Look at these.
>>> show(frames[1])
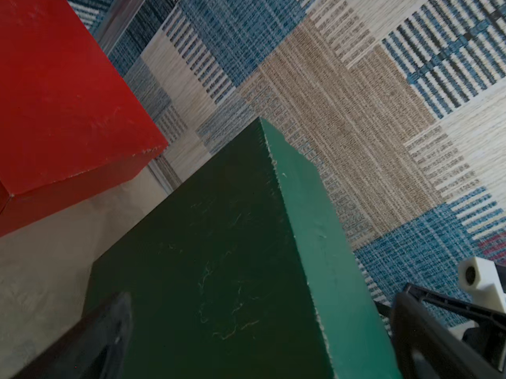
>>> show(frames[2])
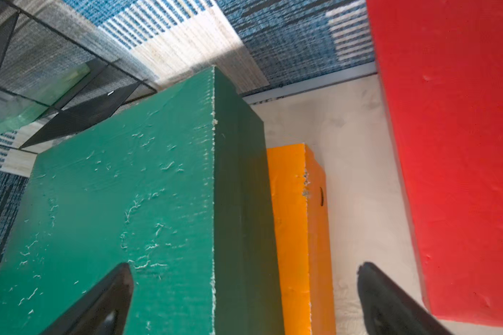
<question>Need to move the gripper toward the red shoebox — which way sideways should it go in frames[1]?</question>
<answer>left</answer>
